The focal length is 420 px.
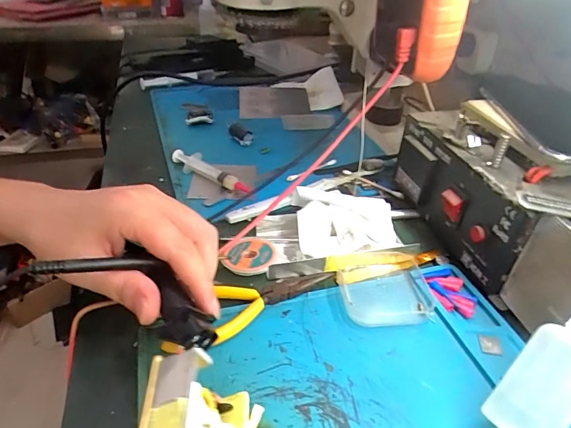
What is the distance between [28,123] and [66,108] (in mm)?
104

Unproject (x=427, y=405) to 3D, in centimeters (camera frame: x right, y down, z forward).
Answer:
(8.3, 11.3, 24.6)

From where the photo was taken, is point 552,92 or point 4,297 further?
point 4,297

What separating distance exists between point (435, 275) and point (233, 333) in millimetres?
164

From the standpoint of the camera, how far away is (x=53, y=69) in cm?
120.3

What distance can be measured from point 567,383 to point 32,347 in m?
1.279

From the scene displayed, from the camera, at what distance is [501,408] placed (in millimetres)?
225

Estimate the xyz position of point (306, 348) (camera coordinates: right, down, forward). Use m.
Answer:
(0.014, 0.089, 0.275)

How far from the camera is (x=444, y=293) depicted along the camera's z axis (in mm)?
313

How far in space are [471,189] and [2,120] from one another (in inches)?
45.13

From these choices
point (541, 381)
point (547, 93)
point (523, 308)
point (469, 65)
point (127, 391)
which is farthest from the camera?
point (469, 65)

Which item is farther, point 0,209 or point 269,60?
point 269,60

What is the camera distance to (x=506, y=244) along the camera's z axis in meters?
0.287

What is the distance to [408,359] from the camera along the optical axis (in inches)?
10.64

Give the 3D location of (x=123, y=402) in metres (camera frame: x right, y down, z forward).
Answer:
(-0.094, 0.110, 0.244)

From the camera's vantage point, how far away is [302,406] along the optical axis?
24.3cm

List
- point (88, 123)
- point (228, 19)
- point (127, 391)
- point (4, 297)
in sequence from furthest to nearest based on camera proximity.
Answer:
point (4, 297), point (88, 123), point (228, 19), point (127, 391)

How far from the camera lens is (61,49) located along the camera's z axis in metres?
1.166

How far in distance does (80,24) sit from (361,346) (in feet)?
3.099

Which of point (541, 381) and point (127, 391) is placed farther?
point (127, 391)

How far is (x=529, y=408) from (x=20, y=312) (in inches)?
50.40

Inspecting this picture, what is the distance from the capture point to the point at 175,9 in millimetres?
878

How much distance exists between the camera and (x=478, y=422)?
9.31 inches
